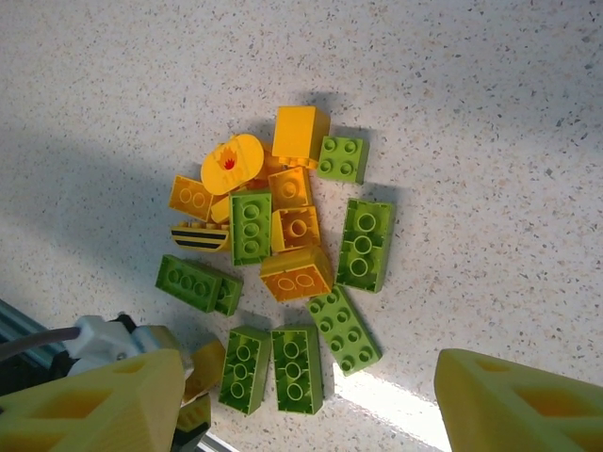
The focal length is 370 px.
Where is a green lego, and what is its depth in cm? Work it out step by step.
Pixel: (248, 352)
Edge pixels: (238, 409), (252, 328)
Apparent span = √((252 - 238)² + (409 - 328)²) = 82 px
Physical span ≈ 6.7 cm
Distance = focal length · physical span / apparent span = 370 · 6.7 / 82 = 30.2 cm
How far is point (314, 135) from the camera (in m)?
0.274
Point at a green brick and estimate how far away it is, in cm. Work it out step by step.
Pixel: (354, 350)
Edge pixels: (324, 295), (364, 367)
Apparent span = √((364 - 324)² + (367 - 295)²) = 82 px
Physical span ≈ 6.1 cm
Distance = focal length · physical span / apparent span = 370 · 6.1 / 82 = 27.5 cm
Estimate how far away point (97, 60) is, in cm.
42.0
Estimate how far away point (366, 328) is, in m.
0.282
